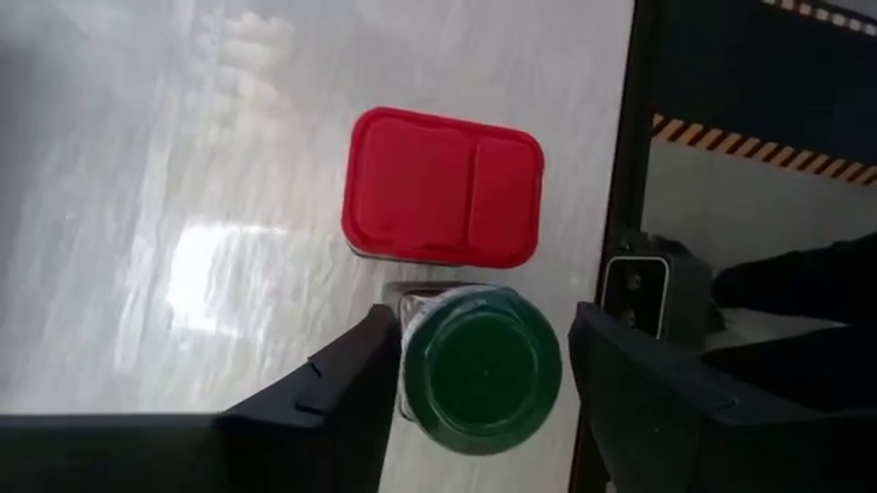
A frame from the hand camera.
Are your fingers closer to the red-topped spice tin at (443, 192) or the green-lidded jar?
green-lidded jar
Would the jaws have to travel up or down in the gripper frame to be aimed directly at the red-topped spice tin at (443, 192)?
up
